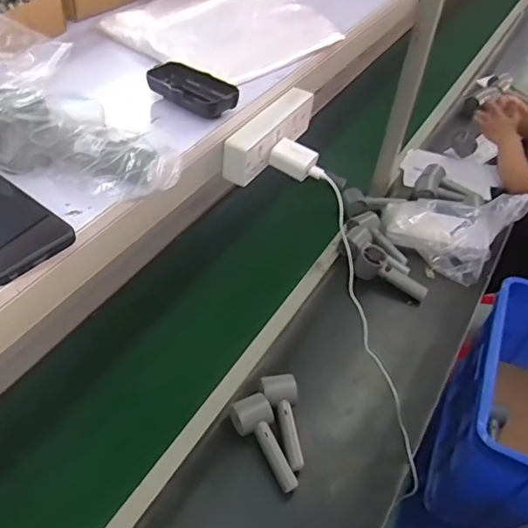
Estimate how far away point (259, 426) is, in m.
0.775
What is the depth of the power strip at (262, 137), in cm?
59.4
